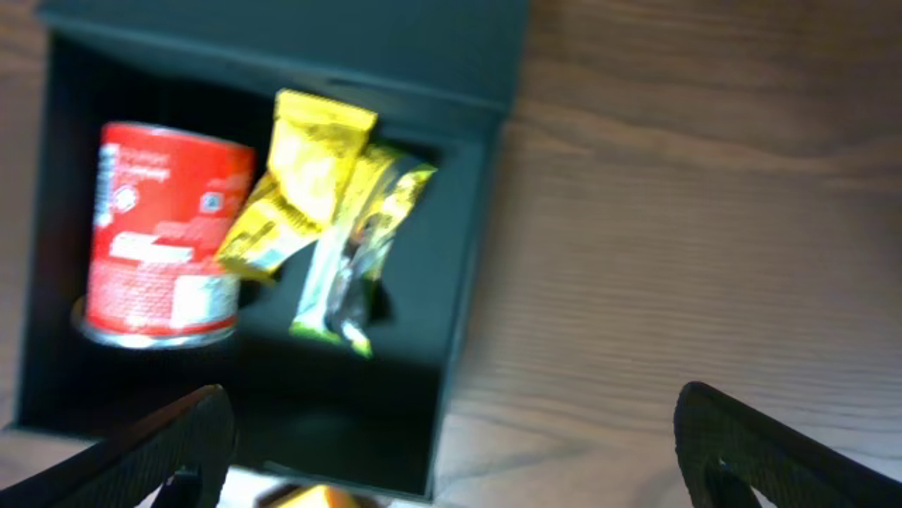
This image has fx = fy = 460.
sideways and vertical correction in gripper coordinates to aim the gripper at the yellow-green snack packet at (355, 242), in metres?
0.048 m to the left, then 0.022 m down

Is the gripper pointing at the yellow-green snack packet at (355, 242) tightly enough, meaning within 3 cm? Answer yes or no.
No

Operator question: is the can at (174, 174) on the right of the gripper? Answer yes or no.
No

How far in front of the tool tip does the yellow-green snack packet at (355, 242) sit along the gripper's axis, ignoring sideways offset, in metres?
About 0.145 m

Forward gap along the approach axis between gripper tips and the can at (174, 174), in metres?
About 0.128 m

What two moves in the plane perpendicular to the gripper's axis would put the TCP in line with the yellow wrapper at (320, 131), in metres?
0.063 m to the left, then 0.032 m up

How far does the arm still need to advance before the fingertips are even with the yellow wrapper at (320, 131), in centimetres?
About 15.6 cm

